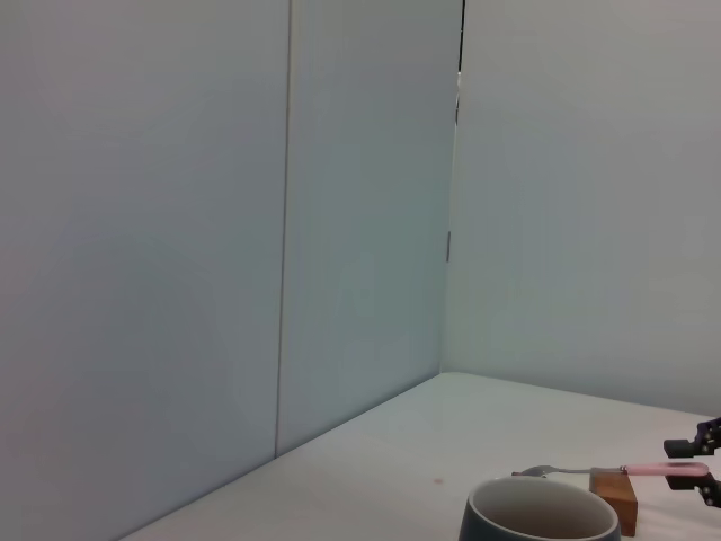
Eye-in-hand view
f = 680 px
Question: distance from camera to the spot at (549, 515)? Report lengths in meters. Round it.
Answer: About 0.40 meters.

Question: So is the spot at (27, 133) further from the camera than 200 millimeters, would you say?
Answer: yes

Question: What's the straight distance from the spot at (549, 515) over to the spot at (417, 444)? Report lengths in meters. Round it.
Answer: Best guess: 0.32 meters.

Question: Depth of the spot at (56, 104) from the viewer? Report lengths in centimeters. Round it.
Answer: I'd say 42 centimeters.

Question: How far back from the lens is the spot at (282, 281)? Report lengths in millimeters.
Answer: It's roughly 643 millimeters from the lens.

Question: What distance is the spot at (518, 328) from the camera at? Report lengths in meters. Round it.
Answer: Maybe 0.98 meters.

